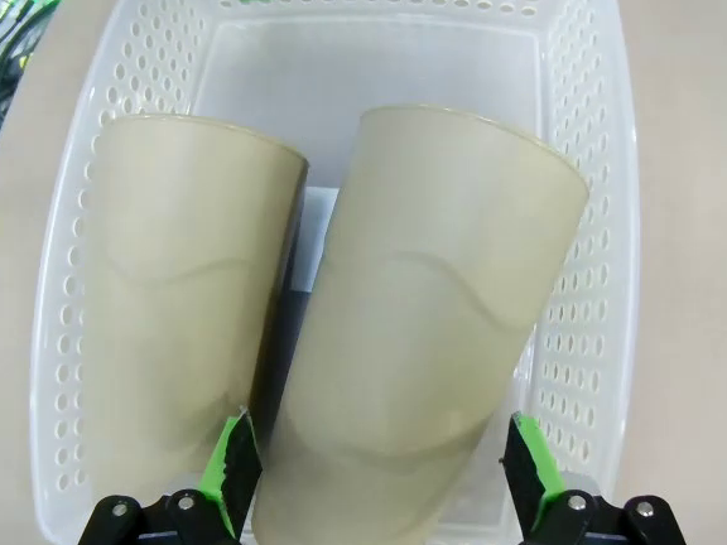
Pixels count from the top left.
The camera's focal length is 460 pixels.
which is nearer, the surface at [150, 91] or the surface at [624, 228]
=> The surface at [624, 228].
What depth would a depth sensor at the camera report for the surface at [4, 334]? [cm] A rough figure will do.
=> ~23 cm.
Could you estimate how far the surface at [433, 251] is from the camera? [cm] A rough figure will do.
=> ~12 cm.
